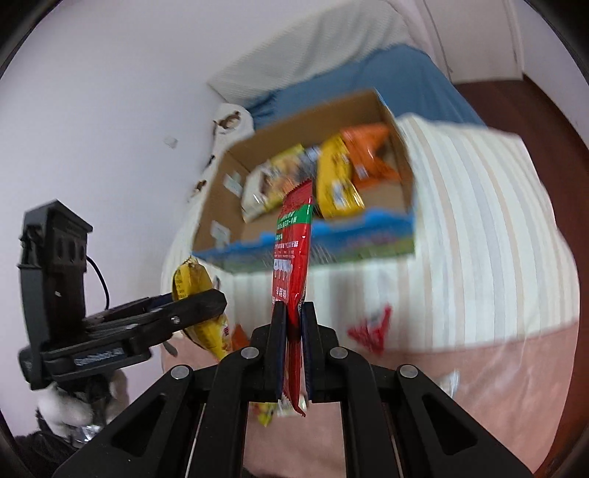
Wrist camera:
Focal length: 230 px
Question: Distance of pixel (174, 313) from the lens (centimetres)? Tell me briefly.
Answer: Looks like 12.2 cm.

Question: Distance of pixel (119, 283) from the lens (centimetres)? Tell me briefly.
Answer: Looks like 79.5 cm.

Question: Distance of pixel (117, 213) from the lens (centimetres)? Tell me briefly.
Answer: Looks like 82.8 cm.

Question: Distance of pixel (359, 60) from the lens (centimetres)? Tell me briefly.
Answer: Looks like 102.4 cm.

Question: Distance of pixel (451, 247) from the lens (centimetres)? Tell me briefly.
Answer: Looks like 25.6 cm.

